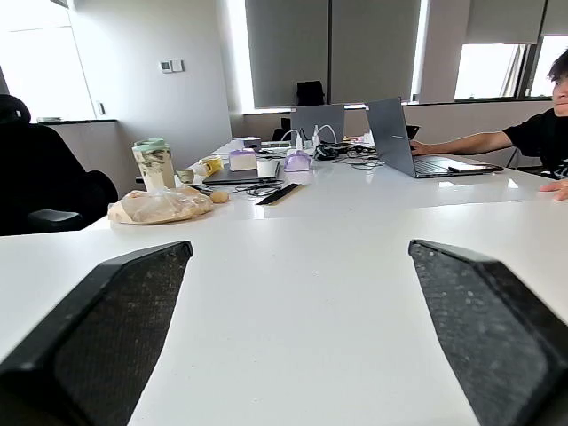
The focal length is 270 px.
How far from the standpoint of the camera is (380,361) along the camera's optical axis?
240 mm

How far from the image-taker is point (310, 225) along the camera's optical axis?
517 millimetres

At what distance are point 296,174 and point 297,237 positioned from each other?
50.5 centimetres

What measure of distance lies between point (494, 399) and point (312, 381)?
194 millimetres

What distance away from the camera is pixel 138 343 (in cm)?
6.6

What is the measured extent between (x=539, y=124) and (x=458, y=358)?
1.242 m

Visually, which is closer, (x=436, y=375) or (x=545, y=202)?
(x=436, y=375)

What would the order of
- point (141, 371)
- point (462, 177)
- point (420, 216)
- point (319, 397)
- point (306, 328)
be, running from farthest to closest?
1. point (462, 177)
2. point (420, 216)
3. point (306, 328)
4. point (319, 397)
5. point (141, 371)

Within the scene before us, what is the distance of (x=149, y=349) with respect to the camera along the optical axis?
7.1 centimetres

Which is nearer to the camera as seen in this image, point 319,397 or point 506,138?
point 319,397

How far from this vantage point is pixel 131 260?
0.068m

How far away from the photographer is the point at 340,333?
272 mm

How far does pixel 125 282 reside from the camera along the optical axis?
2.54 inches

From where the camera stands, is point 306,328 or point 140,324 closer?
point 140,324

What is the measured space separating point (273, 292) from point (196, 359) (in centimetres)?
11.6

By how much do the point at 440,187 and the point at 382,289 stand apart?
0.509m

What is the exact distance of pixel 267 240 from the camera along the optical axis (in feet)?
1.546

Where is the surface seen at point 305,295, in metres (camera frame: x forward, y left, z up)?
(0.328, -0.017, -0.080)

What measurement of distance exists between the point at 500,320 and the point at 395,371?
0.680ft

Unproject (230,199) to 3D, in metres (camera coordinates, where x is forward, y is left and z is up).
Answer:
(0.702, 0.161, 0.080)

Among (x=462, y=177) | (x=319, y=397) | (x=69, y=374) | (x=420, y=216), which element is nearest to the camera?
(x=69, y=374)

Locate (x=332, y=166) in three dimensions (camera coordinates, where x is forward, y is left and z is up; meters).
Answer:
(1.019, -0.154, 0.241)

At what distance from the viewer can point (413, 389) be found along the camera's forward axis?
0.215 metres
